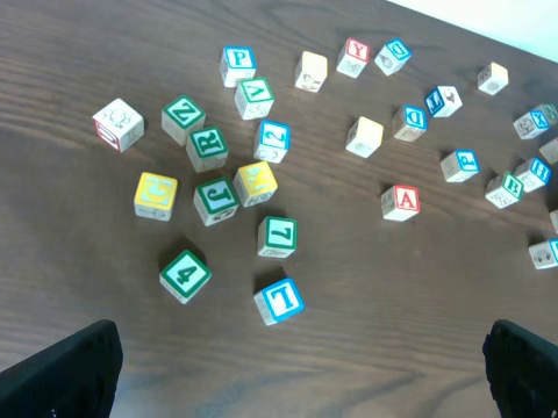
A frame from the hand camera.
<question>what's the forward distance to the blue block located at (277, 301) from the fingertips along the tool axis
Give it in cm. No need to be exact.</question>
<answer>about 19 centimetres</answer>
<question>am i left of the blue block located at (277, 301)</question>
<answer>no</answer>
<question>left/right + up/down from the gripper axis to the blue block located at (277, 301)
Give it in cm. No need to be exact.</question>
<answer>left by 2 centimetres, then down by 14 centimetres</answer>
